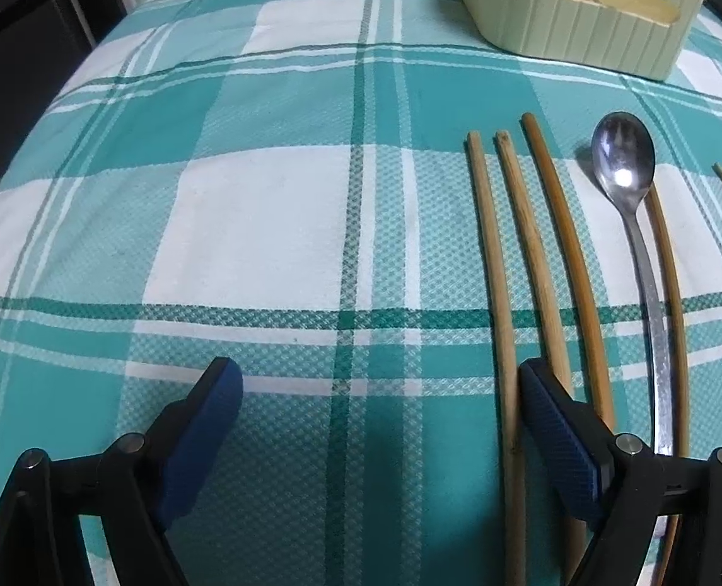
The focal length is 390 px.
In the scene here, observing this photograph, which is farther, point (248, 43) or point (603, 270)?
point (248, 43)

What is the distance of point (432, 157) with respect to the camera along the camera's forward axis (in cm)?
15.5

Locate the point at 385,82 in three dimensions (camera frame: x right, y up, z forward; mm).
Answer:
(12, 109, 180)

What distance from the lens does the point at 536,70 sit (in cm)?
18.6

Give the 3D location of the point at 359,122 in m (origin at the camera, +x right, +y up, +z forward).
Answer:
(-0.001, 0.078, 0.167)

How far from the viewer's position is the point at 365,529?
9.7 centimetres

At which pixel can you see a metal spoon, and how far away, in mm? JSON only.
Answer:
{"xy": [627, 182], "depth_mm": 136}

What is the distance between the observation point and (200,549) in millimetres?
94

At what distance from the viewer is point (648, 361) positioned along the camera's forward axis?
4.40 inches

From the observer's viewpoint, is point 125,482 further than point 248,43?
No

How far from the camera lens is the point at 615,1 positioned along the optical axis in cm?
14.3

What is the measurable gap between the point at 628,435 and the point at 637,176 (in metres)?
0.121

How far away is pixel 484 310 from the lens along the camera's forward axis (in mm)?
125

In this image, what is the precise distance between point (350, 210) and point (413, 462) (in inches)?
3.62

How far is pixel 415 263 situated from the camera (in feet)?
0.439

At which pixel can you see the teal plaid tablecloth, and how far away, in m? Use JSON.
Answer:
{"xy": [251, 219], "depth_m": 0.146}

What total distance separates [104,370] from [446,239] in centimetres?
13.7

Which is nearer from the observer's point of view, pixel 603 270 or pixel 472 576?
pixel 472 576

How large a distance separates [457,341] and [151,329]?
107mm
